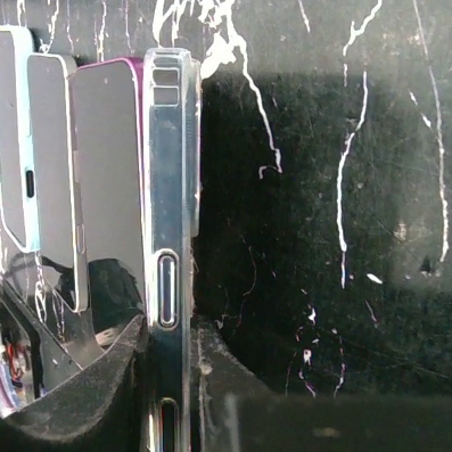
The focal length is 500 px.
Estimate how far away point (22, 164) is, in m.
0.329
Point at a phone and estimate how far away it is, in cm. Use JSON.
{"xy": [9, 38], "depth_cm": 31.4}
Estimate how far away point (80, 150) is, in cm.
24.6
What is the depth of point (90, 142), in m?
0.234
